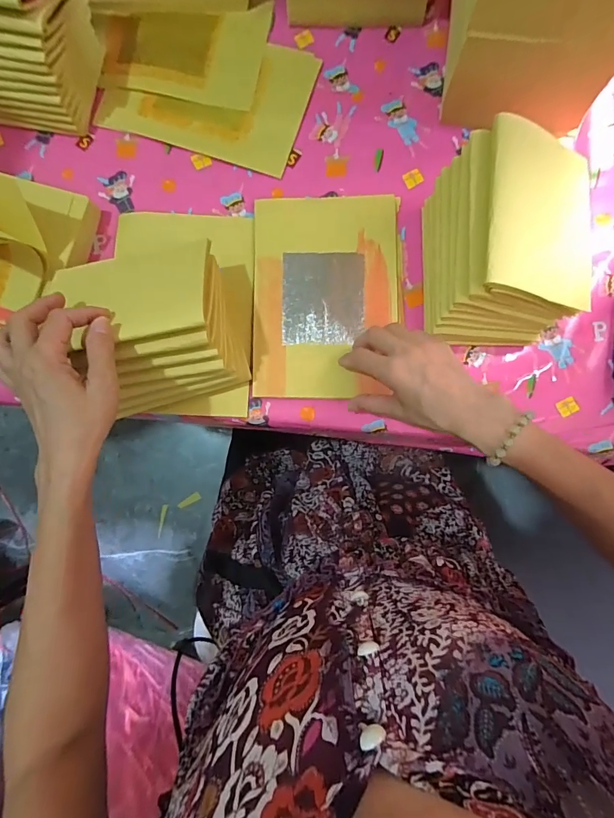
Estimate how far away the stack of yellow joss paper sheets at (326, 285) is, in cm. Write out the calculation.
Edge pixels: (326, 198), (326, 399)
Real span ≈ 22.6 cm
Apparent span = 399 - 198 = 201 px
Focal length ≈ 410 px
Depth = focal length · real span / apparent span = 410 · 22.6 / 201 = 46.1 cm
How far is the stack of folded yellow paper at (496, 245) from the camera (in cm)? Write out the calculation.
Edge pixels: (503, 113), (503, 347)
Real span ≈ 23.3 cm
Apparent span = 347 - 113 = 234 px
Depth = focal length · real span / apparent span = 410 · 23.3 / 234 = 40.8 cm
